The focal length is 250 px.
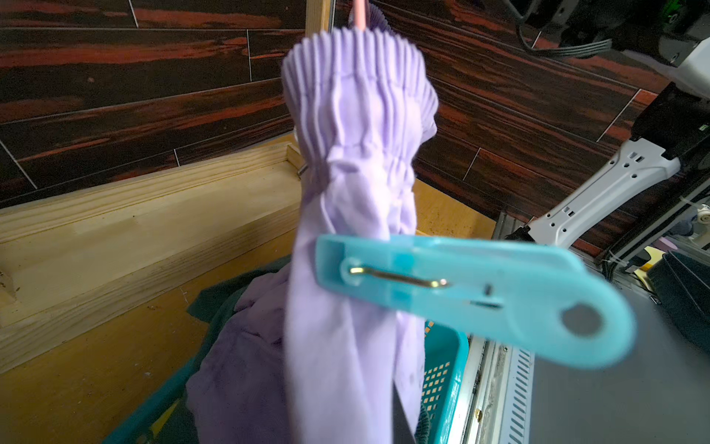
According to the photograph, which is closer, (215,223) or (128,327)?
(128,327)

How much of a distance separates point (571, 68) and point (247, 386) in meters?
0.769

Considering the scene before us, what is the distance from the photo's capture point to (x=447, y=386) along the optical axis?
1.009 feet

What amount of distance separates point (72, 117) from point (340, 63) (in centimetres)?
61.3

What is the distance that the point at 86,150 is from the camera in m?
0.457

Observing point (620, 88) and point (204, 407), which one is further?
point (620, 88)

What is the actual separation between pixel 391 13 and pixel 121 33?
59.4 cm

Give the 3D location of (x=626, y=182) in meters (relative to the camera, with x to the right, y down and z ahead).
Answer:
(0.385, -0.058, 0.364)

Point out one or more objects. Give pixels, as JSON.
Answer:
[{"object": "light-blue clothespin", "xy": [461, 292]}]

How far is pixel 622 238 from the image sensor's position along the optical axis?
64.5cm

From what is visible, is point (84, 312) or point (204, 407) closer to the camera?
point (204, 407)

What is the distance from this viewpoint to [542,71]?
56.6cm

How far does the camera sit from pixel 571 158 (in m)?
0.610

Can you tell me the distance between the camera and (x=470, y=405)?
1.215ft

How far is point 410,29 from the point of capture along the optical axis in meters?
0.666

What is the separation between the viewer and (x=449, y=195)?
2.698 ft

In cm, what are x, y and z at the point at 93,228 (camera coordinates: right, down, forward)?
(-47.1, 0.6, 43.3)

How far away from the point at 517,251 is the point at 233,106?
2.513ft
